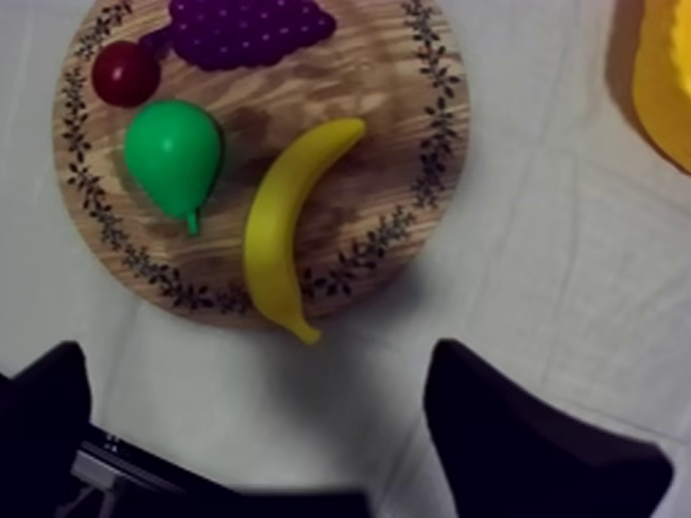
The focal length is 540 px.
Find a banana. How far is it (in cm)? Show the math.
Location: (316, 150)
Opposite edges: (274, 322), (317, 127)
Size in pixels = sqrt((317 - 274)**2 + (322 - 127)**2) = 200 px
Physical size ~ 12.7 cm
Distance from the camera = focal length * physical size / size in pixels = 540 * 12.7 / 200 = 34.3 cm
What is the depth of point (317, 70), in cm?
35.8
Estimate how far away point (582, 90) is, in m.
0.334
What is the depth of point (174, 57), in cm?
37.1
